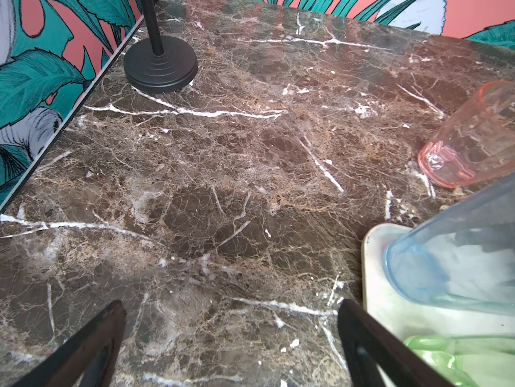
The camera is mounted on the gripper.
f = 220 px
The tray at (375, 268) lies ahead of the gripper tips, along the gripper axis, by 10 cm.
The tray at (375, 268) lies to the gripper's right.
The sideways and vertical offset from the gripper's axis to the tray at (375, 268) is 15 cm to the right and 8 cm down.
